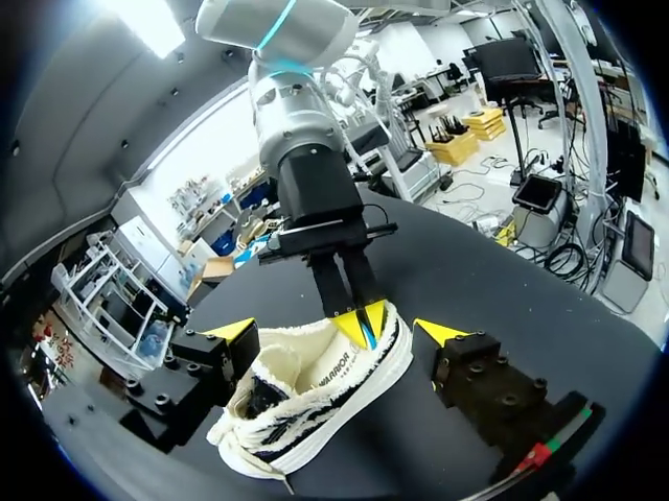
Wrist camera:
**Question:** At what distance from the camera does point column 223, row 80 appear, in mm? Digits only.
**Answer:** 3052

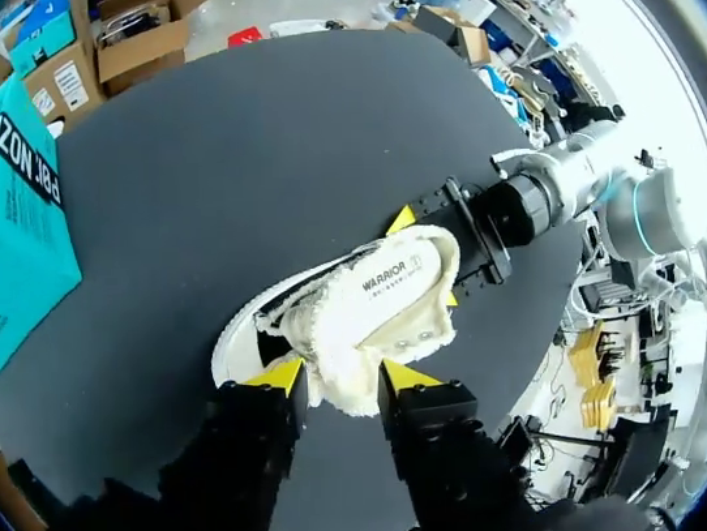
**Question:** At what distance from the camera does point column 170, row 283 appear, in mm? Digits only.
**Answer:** 216

